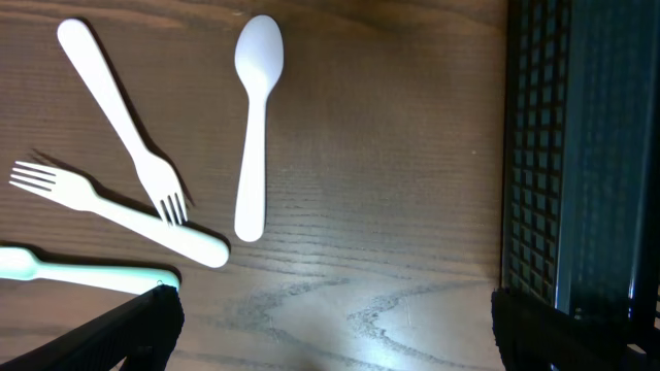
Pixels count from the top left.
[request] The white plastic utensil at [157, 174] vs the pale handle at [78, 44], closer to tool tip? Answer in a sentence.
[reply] Comparing the white plastic utensil at [157, 174] with the pale handle at [78, 44], the fingertips are nearer to the white plastic utensil.
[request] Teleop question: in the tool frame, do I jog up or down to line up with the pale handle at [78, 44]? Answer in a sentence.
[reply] To aim directly at the pale handle at [78, 44], the end effector must shift, in its own frame, up.
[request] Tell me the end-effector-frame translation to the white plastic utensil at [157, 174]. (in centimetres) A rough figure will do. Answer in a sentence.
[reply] The fingertips will meet the white plastic utensil at [157, 174] after a gripper-frame move of 13 centimeters left, 3 centimeters down and 15 centimeters forward.
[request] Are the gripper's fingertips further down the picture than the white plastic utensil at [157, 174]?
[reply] Yes.
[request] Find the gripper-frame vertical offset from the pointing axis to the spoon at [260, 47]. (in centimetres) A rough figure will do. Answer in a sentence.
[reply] Looking through the wrist camera, the vertical separation between the gripper's forward line and the spoon at [260, 47] is 6 centimeters up.
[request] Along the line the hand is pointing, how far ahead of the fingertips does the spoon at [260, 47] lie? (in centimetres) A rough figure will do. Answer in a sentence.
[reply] Projected onto the approach axis, the distance from the fingertips to the spoon at [260, 47] comes to 18 centimeters.
